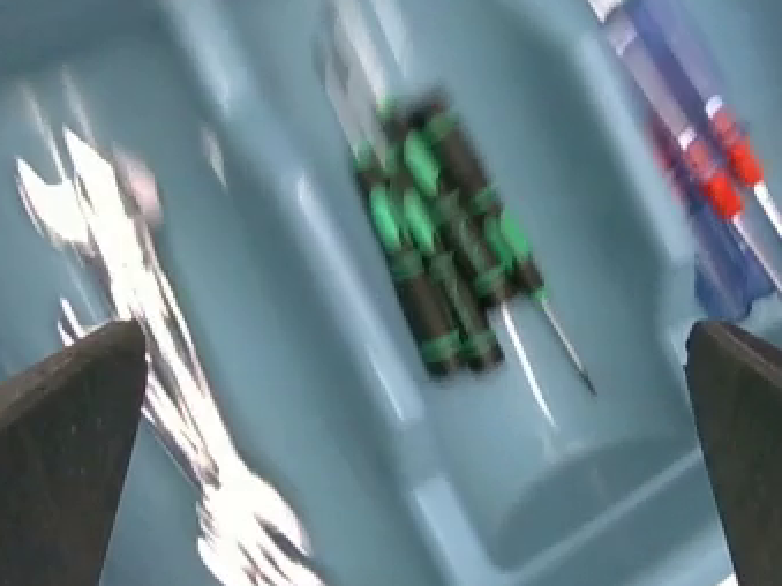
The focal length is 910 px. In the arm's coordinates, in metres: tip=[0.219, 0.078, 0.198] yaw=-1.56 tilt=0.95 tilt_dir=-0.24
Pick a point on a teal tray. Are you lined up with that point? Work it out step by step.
Teal tray: at (508, 536)
Spot straight below the gripper: (236, 298)
Gap right in the picture ~ 0.103 m
Gap up in the picture ~ -0.094 m
Picture right, in the arm's axes = (cos(yaw), sin(yaw)) = (cos(-1.56), sin(-1.56)) = (0.011, -1.000)
Picture up, in the arm's axes = (-sin(yaw), cos(yaw)) = (1.000, 0.011)
Move = gap right * picture right + gap up * picture up = 0.103 * (0.011, -1.000) + (-0.094) * (1.000, 0.011) = (-0.093, -0.104) m
New position = tip + move = (0.219, 0.078) + (-0.093, -0.104) = (0.126, -0.026) m
Length of the move = sqrt((-0.093)**2 + (-0.104)**2) = 0.140 m
Lined up (within 0.02 m)? 0.140 >= 0.02, so no
